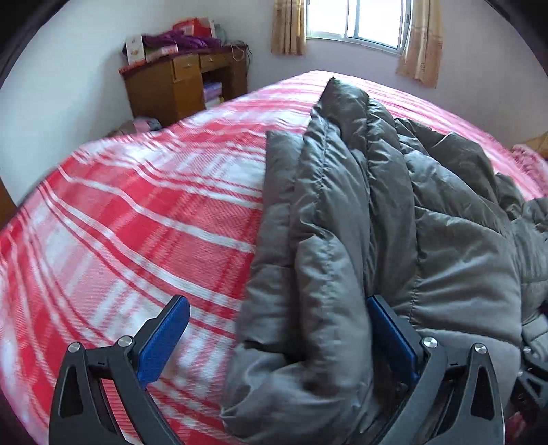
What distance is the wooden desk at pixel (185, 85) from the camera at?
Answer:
approx. 1058 mm
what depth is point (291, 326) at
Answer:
approx. 84 mm
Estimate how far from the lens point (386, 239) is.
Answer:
approx. 102 mm
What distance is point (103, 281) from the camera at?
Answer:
approx. 98 mm
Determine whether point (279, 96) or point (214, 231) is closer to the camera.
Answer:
point (214, 231)
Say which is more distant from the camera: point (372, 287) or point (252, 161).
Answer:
point (252, 161)
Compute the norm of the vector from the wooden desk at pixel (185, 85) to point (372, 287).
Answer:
approx. 1560 mm
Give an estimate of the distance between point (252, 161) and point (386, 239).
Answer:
approx. 147 mm
